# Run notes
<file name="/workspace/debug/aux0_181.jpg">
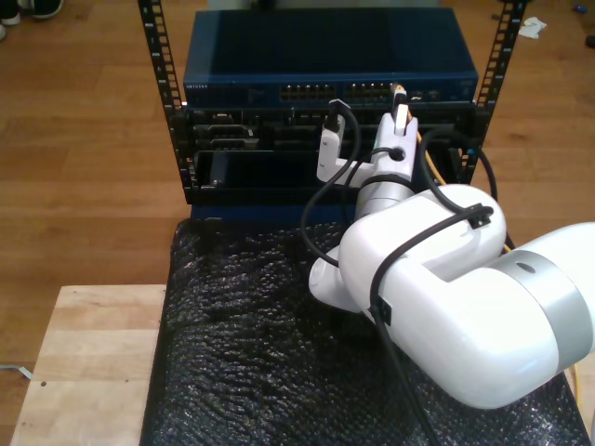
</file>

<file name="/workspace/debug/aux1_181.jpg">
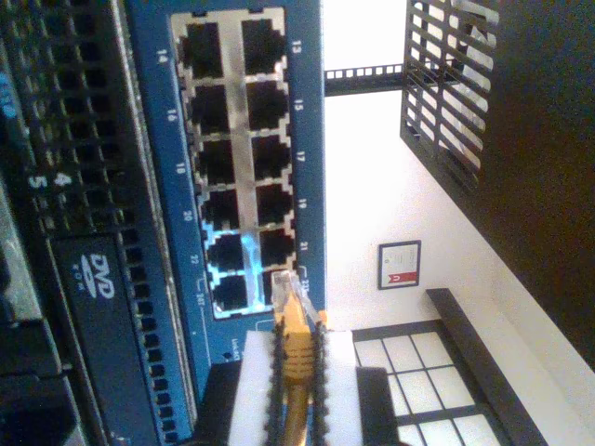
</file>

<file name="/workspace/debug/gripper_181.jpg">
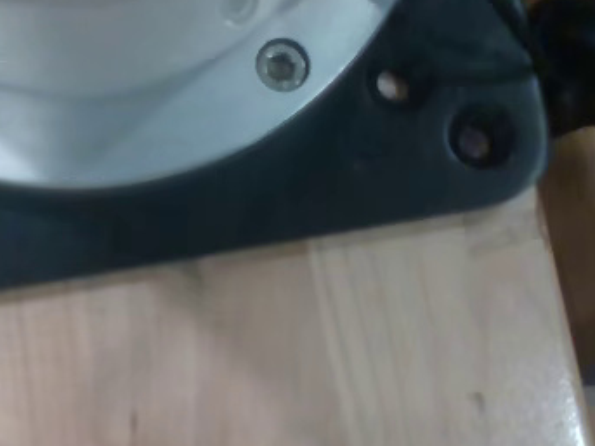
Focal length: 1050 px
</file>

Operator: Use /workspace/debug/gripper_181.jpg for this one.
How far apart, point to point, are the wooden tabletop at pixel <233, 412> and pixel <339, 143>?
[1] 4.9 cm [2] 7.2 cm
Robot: 1
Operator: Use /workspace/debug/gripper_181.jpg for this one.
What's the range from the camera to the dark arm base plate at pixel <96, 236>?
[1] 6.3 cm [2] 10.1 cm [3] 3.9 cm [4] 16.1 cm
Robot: 4
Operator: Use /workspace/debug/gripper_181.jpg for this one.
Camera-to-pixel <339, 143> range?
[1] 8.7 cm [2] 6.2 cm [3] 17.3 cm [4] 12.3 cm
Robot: 3
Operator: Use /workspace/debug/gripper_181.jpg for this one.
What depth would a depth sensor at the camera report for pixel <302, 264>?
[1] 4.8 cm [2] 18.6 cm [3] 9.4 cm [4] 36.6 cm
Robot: 2
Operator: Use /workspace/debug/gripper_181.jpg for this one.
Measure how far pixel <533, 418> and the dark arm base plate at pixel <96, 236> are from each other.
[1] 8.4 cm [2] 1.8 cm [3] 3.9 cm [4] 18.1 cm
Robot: 1
